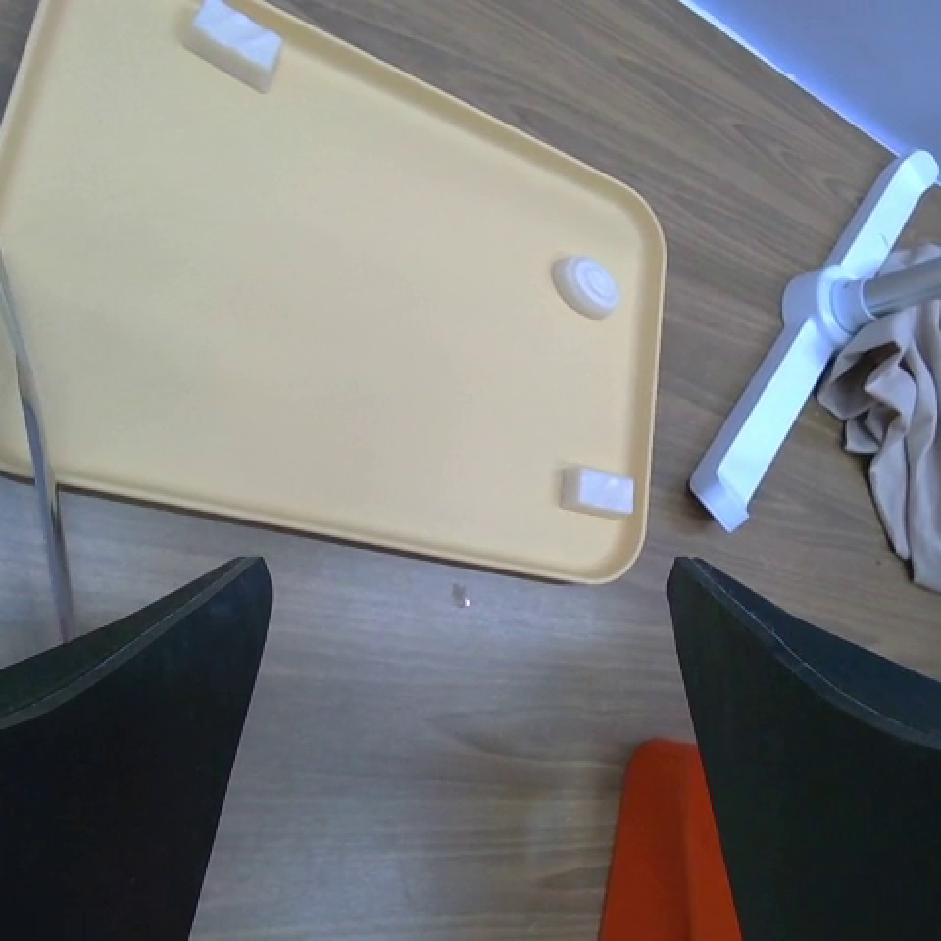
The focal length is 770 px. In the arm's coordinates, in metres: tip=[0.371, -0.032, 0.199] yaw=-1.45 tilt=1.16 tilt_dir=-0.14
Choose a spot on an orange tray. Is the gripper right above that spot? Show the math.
Orange tray: pixel (295, 314)
Going straight down, the gripper lands at: (247, 610)
Offset right in the picture ≈ 0.010 m
Offset up in the picture ≈ 0.126 m
Picture right, in the arm's axes = (cos(yaw), sin(yaw)) = (cos(-1.45), sin(-1.45)) = (0.121, -0.993)
Picture up, in the arm's axes = (-sin(yaw), cos(yaw)) = (0.993, 0.121)
Move = offset right * picture right + offset up * picture up = 0.010 * (0.121, -0.993) + 0.126 * (0.993, 0.121) = (0.126, 0.005) m
Target = tip + move = (0.371, -0.032) + (0.126, 0.005) = (0.497, -0.027) m
Distance to move = sqrt(0.126^2 + 0.005^2) = 0.126 m
Lined up (within 0.02 m)? 0.126 >= 0.02, so no
